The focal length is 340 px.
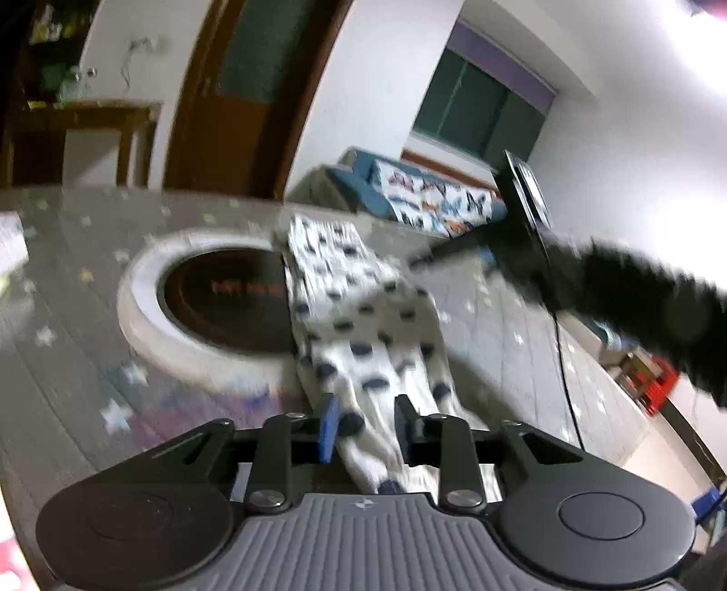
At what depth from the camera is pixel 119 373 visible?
0.218 meters

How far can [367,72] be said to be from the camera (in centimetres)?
183.5

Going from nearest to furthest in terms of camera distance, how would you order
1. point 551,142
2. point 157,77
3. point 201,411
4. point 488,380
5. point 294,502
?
point 294,502 → point 201,411 → point 488,380 → point 157,77 → point 551,142

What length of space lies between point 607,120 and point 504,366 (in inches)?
145.95

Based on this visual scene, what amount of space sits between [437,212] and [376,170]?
565mm

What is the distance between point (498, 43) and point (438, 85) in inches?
34.97

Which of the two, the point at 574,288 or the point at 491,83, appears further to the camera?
the point at 491,83

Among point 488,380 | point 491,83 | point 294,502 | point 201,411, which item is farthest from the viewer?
point 491,83

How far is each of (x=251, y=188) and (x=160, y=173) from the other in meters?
0.712

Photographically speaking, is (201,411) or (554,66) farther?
(554,66)

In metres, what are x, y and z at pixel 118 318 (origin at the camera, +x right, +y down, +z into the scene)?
(-0.237, -0.001, 0.264)

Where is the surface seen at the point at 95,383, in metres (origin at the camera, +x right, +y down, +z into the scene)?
(-0.211, 0.049, 0.199)

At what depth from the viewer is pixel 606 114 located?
236.6cm

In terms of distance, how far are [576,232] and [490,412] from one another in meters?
3.434

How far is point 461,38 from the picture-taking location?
226.6 cm

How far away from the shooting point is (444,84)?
2.613m

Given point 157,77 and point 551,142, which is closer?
point 157,77

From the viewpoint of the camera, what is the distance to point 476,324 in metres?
0.518

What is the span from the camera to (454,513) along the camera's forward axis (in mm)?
60

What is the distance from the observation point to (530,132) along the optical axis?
3.180 metres

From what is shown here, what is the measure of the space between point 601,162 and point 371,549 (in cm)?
384.4

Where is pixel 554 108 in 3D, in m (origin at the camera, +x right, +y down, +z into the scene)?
(2.214, -2.479, 2.948)

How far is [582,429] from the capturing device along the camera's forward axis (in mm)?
371
